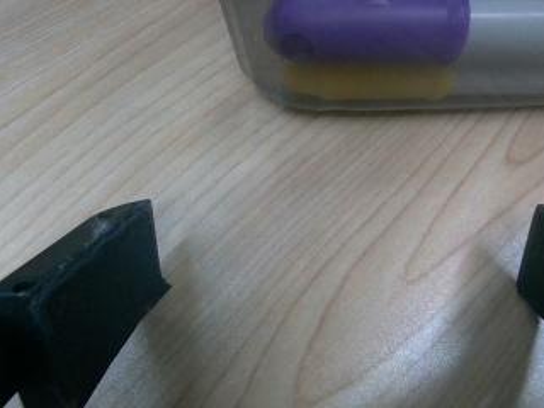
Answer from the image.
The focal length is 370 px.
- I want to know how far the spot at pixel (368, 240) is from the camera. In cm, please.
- Approximately 10.1 cm.
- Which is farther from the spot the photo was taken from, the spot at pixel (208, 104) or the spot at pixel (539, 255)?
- the spot at pixel (208, 104)
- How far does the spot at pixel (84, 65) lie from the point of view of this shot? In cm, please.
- Around 13.4 cm.
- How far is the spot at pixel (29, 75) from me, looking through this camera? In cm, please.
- It's 13.3 cm away.
